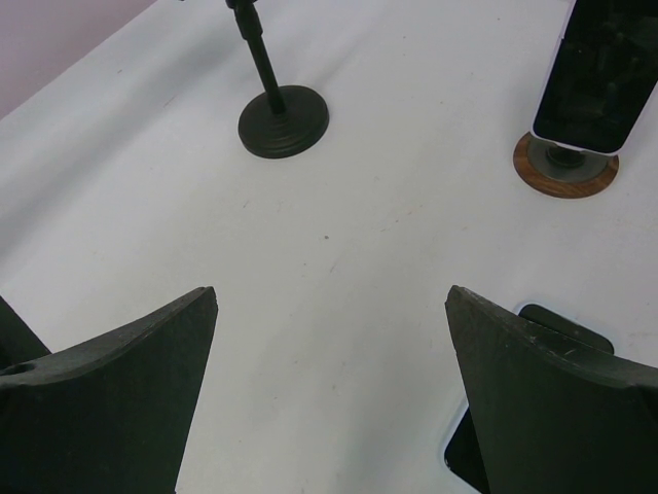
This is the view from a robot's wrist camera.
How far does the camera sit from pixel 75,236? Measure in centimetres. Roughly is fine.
47cm
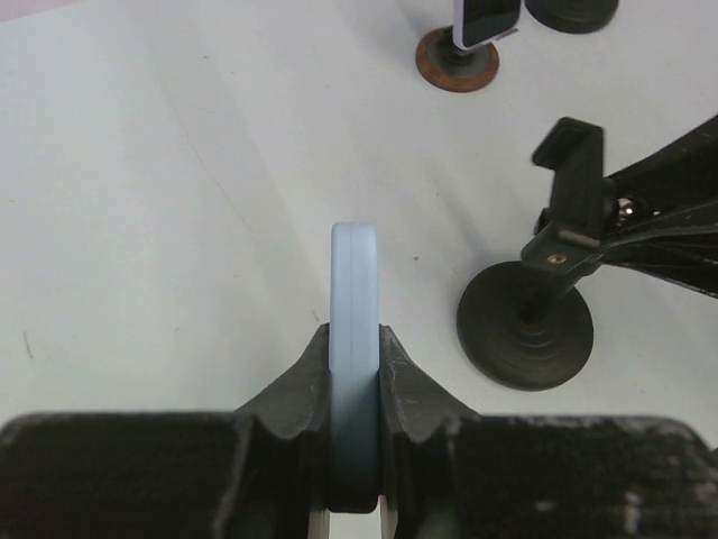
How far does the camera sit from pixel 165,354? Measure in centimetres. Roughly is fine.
36cm
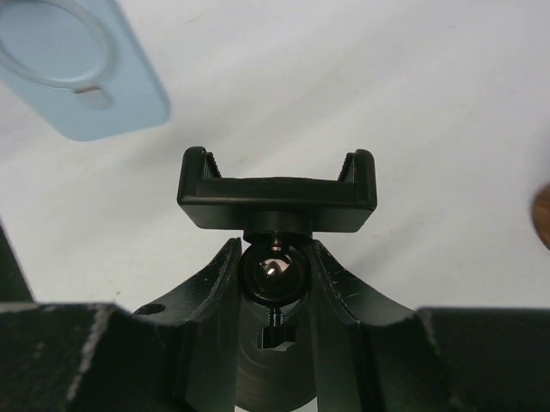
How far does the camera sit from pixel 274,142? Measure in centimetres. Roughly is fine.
36cm
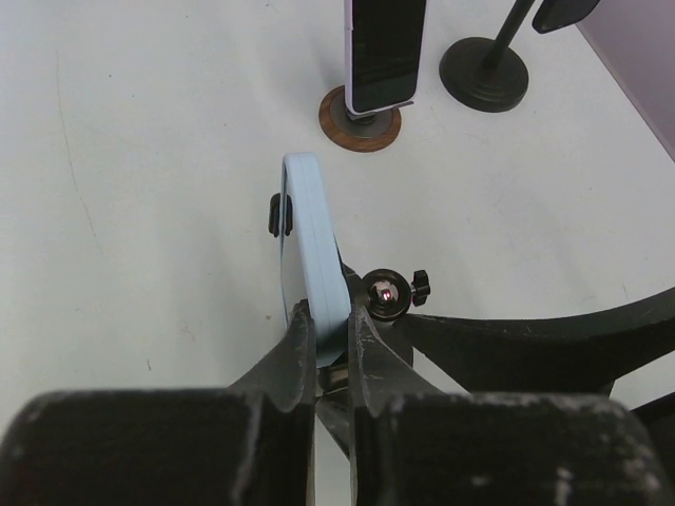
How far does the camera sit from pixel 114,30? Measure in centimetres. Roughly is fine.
47cm
